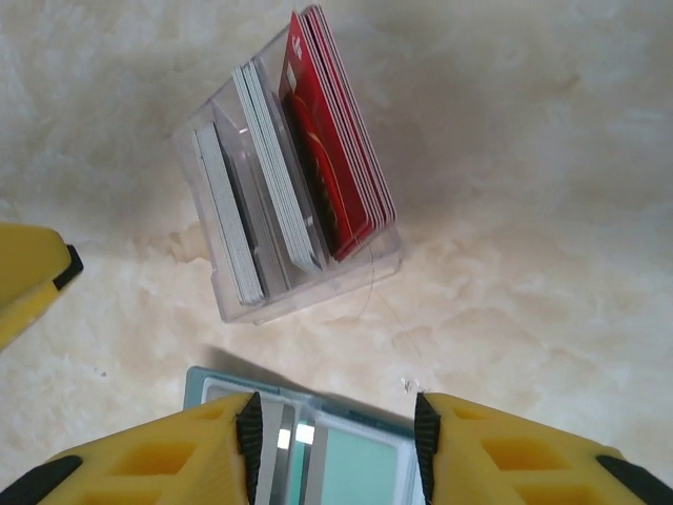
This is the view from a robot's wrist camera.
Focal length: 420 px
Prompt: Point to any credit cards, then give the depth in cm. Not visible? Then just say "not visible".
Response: column 337, row 158, 14.8 centimeters

